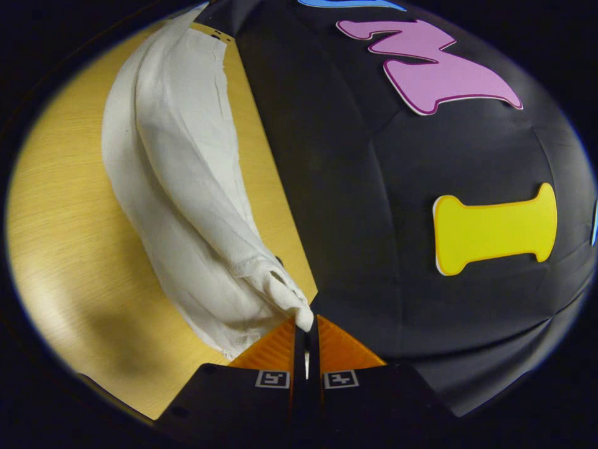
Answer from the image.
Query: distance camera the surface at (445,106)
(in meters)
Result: 0.22 m
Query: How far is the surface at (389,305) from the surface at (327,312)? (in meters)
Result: 0.18 m
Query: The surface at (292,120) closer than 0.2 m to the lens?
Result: no
